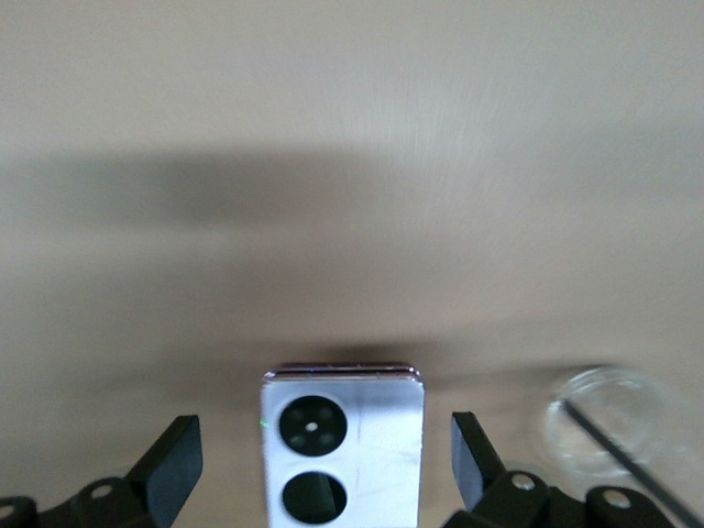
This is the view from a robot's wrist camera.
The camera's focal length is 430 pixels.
Query: In the left-right direction, how far is the phone seen at [343, 422] from the fingers, in millimeters?
Result: Right by 6 mm
Query: Moving forward 77 mm along where it's aimed, does the hand stay short of the phone seen at [343, 422]? Return a boolean.
Result: False
Query: how about the phone seen at [343, 422], up or down from the tool axis in the gripper cam?
Result: Down
